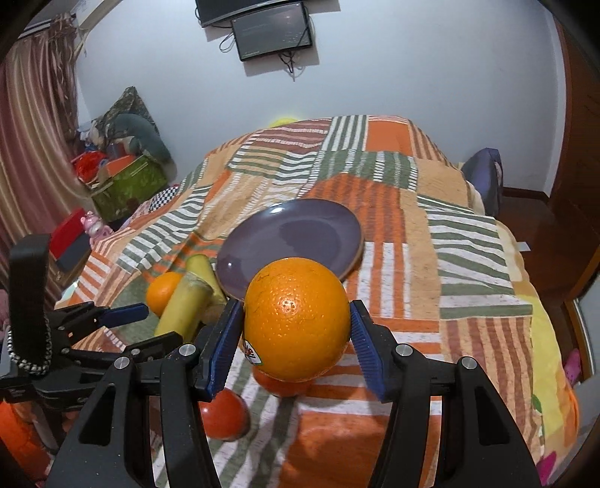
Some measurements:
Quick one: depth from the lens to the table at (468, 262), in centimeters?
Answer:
Approximately 21.7 cm.
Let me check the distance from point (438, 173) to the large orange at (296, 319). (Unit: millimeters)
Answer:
454 mm
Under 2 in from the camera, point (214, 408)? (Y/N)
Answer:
N
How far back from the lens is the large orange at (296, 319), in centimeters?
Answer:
The depth is 9.5 cm.
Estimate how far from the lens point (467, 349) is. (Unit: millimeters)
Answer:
About 152 mm.
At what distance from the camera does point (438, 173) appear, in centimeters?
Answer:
About 38.7 cm.
